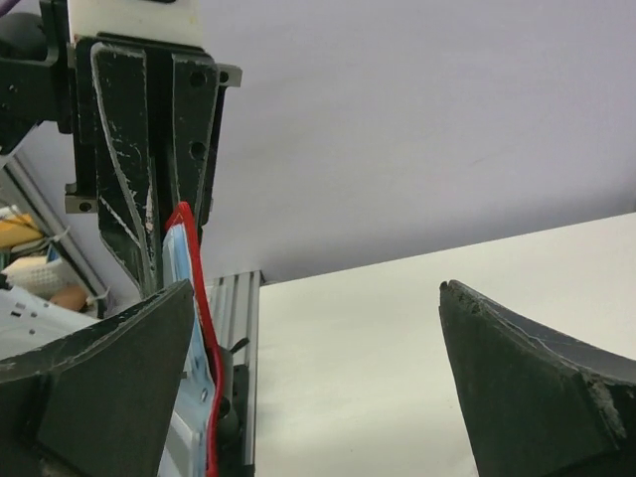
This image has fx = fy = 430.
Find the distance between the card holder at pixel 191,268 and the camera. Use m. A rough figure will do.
I'd estimate 0.16 meters.
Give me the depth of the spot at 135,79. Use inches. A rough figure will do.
Its depth is about 7 inches.
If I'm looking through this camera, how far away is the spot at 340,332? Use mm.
It's roughly 665 millimeters from the lens.
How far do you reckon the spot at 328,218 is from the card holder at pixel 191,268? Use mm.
roughly 596 millimeters
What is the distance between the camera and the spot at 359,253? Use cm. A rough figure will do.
Around 81 centimeters.
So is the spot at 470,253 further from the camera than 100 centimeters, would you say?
No
